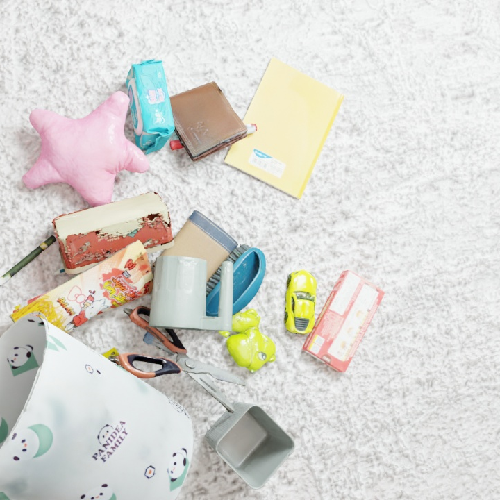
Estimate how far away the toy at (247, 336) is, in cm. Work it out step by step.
Edge pixels: (234, 314), (262, 366)
True span across the line of sight ≈ 9.3 cm
Span in pixels = √((262 - 234)² + (366 - 314)²) = 59 px
Focal length ≈ 640 px
Depth = focal length · true span / span in pixels = 640 · 9.3 / 59 = 100.9 cm
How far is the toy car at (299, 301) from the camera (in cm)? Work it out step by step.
Edge pixels: (302, 269), (298, 333)
True span across the line of sight ≈ 10.4 cm
Span in pixels = √((302 - 298)² + (333 - 269)²) = 64 px
Depth = focal length · true span / span in pixels = 640 · 10.4 / 64 = 104.0 cm
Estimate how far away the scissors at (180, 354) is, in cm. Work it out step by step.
Edge pixels: (123, 311), (235, 403)
True span across the line of sight ≈ 21.5 cm
Span in pixels = √((235 - 123)² + (403 - 311)²) = 145 px
Depth = focal length · true span / span in pixels = 640 · 21.5 / 145 = 94.9 cm
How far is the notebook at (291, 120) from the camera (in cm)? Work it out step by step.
Edge pixels: (310, 76), (261, 181)
True span across the line of sight ≈ 19.4 cm
Span in pixels = √((310 - 261)² + (181 - 76)²) = 116 px
Depth = focal length · true span / span in pixels = 640 · 19.4 / 116 = 107.0 cm
